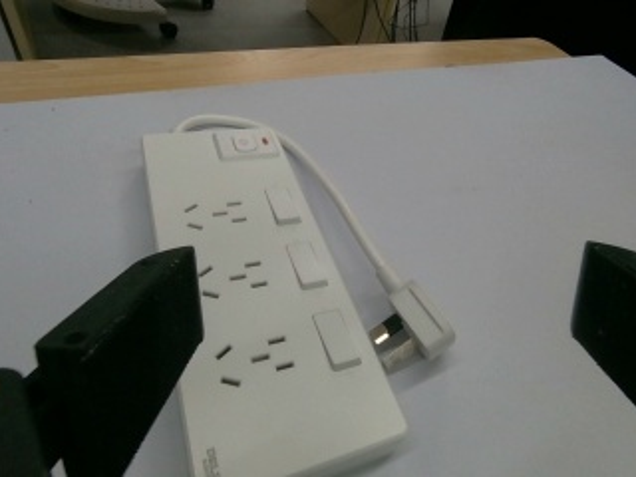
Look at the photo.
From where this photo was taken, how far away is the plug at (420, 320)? Estimated at 20.5 cm.
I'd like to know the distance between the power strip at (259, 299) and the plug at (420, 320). 7.8 cm or so.
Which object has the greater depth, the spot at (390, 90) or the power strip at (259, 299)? The spot at (390, 90) is further.
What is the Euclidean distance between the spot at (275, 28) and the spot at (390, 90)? 169.7 cm or so.
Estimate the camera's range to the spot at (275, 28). Somewhere near 190.3 cm.
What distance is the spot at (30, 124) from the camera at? Close to 30.1 cm.
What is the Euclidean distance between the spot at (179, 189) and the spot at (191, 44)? I'd say 166.6 cm.
